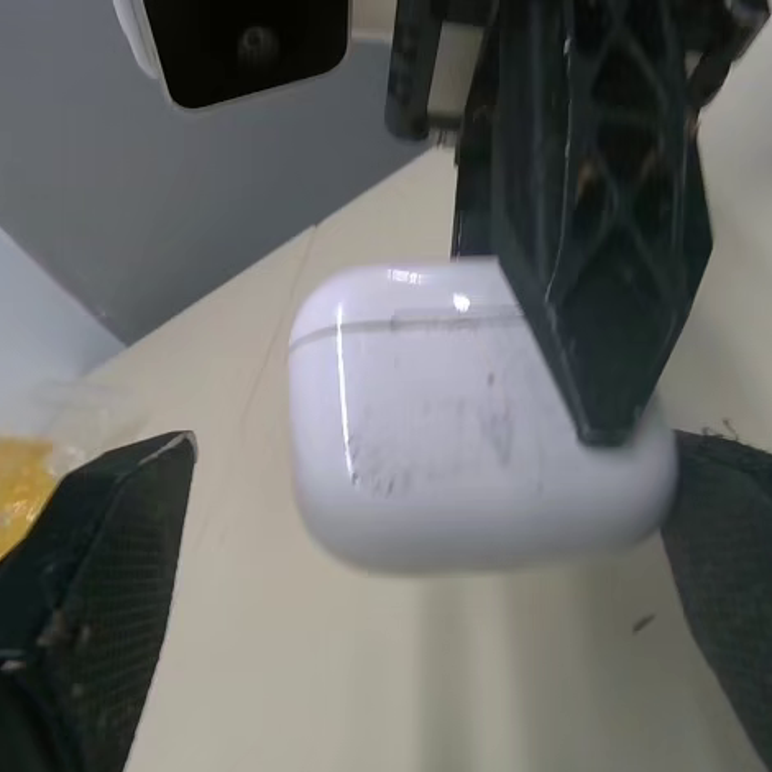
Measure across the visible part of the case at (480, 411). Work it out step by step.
Real span ≈ 4.3 cm
Edges: (470, 259), (492, 569)
Apparent span = √((492 - 470)² + (569 - 259)²) = 311 px
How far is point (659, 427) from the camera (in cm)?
8.2
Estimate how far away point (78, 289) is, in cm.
79.3
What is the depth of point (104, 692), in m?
0.064
